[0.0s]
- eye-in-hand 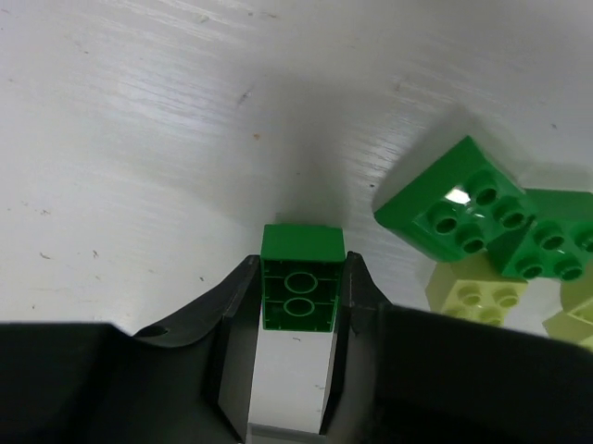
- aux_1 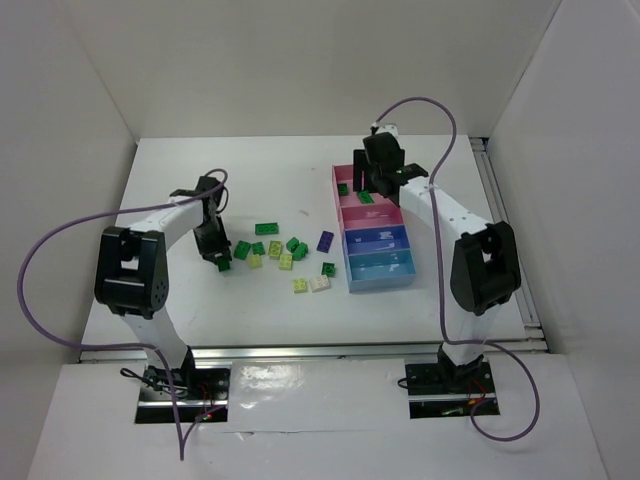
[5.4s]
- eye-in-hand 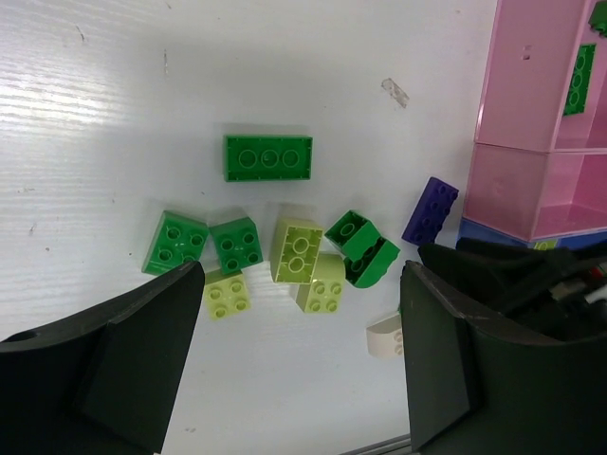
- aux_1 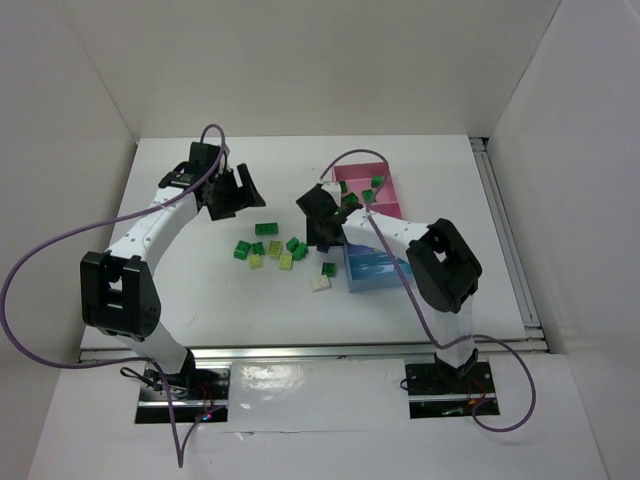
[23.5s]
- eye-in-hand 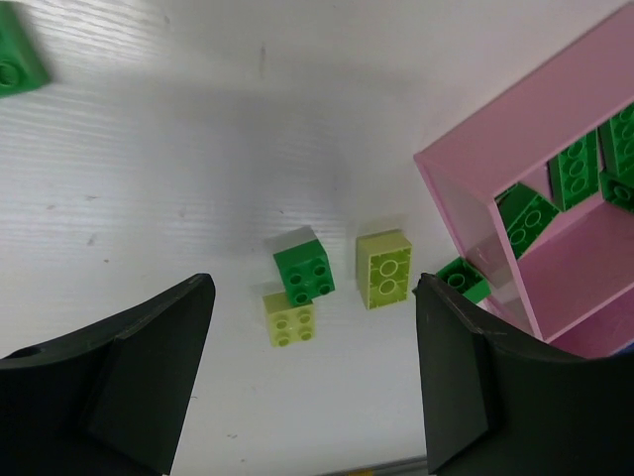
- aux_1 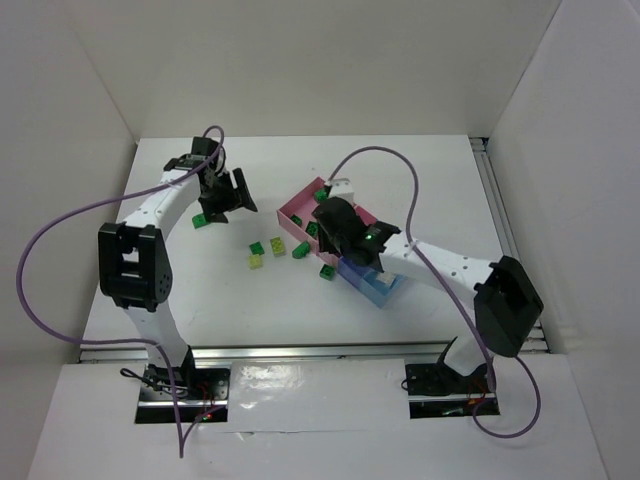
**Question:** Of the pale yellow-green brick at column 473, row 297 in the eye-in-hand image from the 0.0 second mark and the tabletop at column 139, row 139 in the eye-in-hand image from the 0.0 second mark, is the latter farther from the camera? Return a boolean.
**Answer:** False

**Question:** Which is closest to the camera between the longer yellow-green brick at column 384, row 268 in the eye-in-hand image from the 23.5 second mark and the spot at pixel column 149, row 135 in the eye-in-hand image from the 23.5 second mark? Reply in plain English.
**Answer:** Going with the spot at pixel column 149, row 135 in the eye-in-hand image from the 23.5 second mark.

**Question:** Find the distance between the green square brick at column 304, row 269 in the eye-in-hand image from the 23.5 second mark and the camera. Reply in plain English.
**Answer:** Its depth is about 0.242 m.

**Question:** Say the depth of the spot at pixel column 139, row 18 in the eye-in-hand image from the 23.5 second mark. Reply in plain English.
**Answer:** 0.170 m or so.

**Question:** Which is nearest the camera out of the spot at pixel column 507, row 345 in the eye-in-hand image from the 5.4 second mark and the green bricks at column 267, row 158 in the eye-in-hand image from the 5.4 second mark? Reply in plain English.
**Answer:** That's the spot at pixel column 507, row 345 in the eye-in-hand image from the 5.4 second mark.

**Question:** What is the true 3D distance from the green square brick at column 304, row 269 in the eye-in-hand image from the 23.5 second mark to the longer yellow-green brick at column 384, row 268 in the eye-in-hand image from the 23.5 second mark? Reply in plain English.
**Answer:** Somewhere around 0.056 m.

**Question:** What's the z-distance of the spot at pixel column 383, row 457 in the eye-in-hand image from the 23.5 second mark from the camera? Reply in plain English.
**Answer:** I'd say 0.429 m.

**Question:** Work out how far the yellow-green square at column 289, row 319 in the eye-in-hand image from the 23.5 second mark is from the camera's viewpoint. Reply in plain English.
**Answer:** Close to 0.259 m.

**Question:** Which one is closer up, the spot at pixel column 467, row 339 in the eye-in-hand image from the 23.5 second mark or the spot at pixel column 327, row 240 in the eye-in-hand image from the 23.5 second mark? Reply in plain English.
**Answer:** The spot at pixel column 467, row 339 in the eye-in-hand image from the 23.5 second mark, by the look of it.

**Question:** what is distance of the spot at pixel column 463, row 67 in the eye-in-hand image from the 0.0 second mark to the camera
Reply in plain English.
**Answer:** It's about 0.114 m away.

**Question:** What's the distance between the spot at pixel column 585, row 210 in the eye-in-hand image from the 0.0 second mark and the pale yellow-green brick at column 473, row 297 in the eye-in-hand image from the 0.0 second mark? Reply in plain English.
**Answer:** About 0.053 m.

